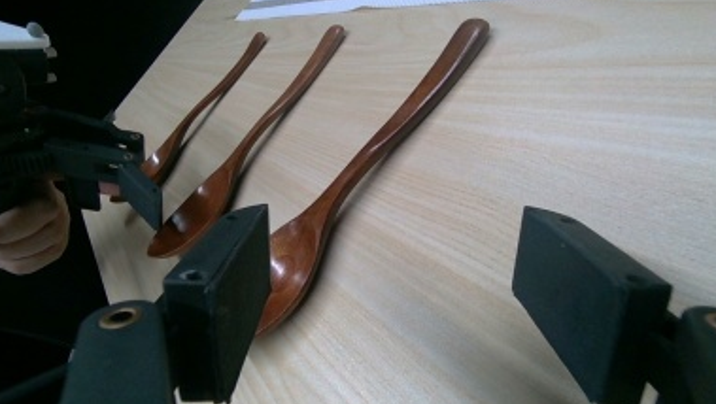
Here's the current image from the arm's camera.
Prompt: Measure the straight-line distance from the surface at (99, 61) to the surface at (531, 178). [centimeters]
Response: ~63.1 centimeters.

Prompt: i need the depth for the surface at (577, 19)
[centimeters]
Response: ~15.9 centimeters.

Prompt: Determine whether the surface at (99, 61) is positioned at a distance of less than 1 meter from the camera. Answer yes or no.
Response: Yes.

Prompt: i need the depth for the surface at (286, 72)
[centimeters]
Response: ~29.4 centimeters.

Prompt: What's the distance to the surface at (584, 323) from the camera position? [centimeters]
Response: ~7.2 centimeters.

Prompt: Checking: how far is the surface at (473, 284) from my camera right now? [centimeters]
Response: ~13.1 centimeters.

